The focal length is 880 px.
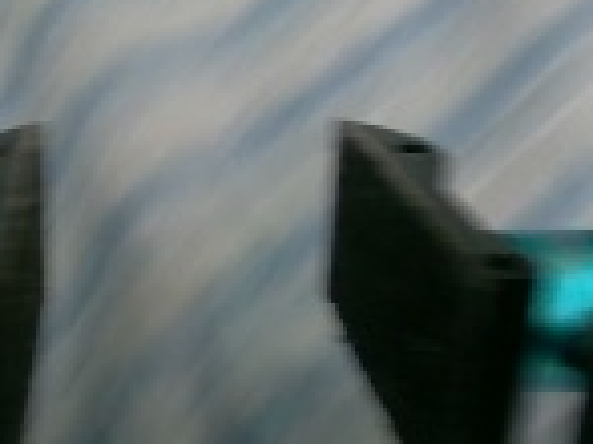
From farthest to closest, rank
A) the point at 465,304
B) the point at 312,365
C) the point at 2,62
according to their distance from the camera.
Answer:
the point at 2,62 > the point at 312,365 > the point at 465,304

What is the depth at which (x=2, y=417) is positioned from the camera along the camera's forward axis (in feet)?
0.25

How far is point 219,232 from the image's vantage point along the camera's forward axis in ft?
0.45

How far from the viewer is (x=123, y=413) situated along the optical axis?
0.13 metres

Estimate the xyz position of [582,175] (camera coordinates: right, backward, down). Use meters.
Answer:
(0.041, -0.143, -0.007)

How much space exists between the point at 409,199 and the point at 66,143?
72 millimetres

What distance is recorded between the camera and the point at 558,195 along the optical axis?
142 millimetres

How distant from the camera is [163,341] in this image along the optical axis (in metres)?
0.13

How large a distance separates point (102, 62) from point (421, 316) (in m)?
0.08

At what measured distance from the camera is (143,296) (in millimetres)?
132

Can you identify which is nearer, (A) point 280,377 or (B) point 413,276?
(B) point 413,276

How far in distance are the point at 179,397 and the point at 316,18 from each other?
0.07 m

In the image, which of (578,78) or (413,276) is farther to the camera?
(578,78)

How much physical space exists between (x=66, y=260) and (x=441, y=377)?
2.73 inches

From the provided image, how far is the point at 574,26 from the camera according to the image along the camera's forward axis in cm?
15.4

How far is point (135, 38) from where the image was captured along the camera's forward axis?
0.15 meters

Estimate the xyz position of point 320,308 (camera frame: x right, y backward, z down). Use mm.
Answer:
(3, -124, 12)

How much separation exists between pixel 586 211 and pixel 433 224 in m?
0.06

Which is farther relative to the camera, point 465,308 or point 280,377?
point 280,377

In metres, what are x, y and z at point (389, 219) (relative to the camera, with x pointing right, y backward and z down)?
(0.009, -0.093, 0.000)

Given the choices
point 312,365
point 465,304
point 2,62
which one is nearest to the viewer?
point 465,304

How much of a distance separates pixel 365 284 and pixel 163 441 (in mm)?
43

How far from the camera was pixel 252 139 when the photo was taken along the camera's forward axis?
14.3cm
